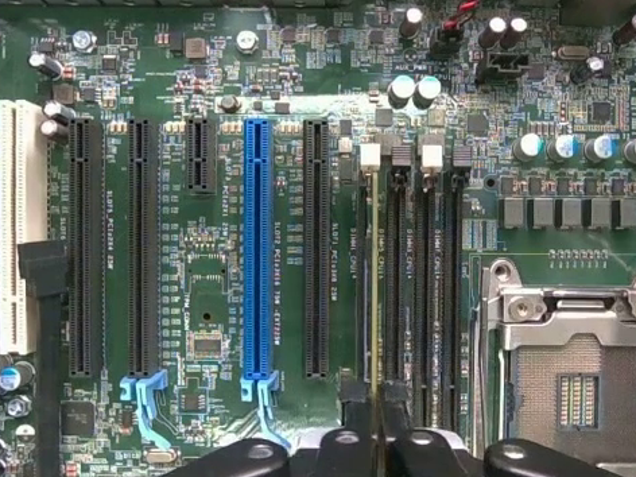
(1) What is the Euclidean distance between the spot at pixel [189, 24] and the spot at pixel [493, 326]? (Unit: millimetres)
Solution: 155
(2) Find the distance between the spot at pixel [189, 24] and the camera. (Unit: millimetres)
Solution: 193
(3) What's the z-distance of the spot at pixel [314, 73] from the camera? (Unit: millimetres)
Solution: 192
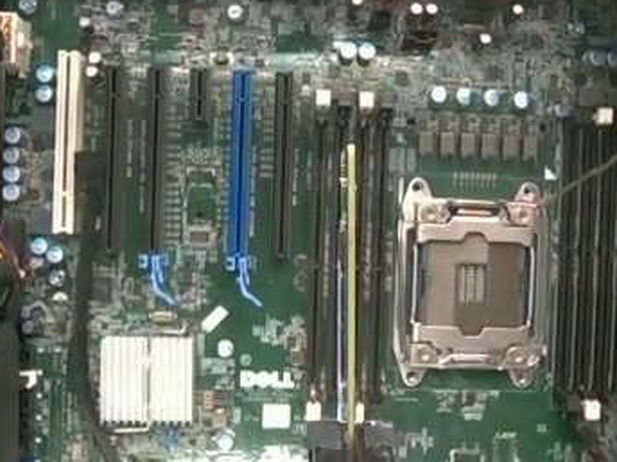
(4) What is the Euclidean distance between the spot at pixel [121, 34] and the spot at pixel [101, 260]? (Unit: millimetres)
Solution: 111
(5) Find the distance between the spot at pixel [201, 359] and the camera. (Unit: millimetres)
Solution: 348
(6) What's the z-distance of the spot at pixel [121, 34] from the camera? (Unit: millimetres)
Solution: 344
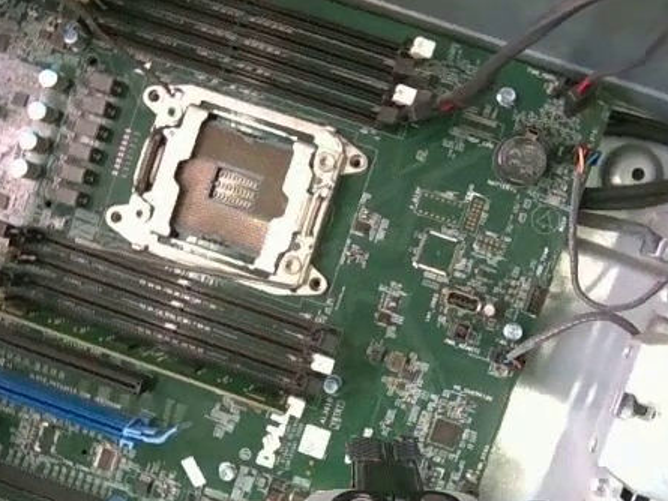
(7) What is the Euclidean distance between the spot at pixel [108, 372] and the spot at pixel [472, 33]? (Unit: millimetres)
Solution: 213
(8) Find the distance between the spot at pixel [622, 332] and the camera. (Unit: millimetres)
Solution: 255
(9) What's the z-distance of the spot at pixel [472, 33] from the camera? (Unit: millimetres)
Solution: 251
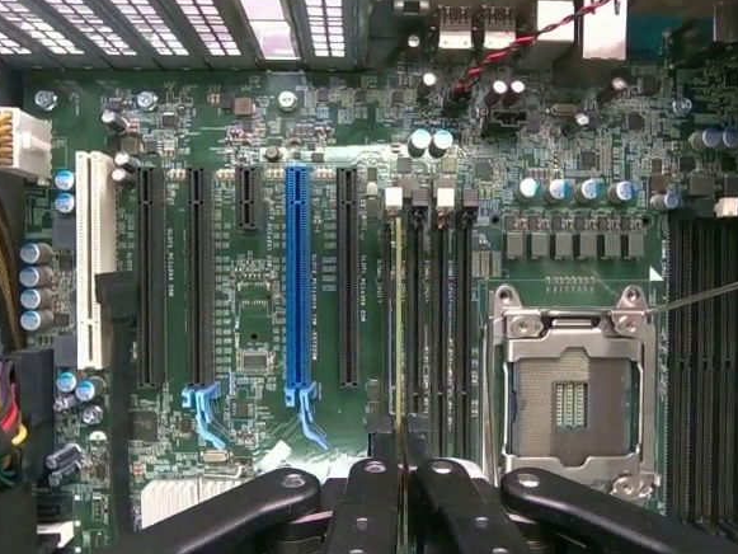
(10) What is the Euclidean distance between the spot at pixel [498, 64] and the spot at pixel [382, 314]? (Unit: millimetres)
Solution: 117
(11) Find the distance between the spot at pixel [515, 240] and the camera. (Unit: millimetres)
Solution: 208
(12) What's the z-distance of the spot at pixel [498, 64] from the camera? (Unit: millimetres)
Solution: 211
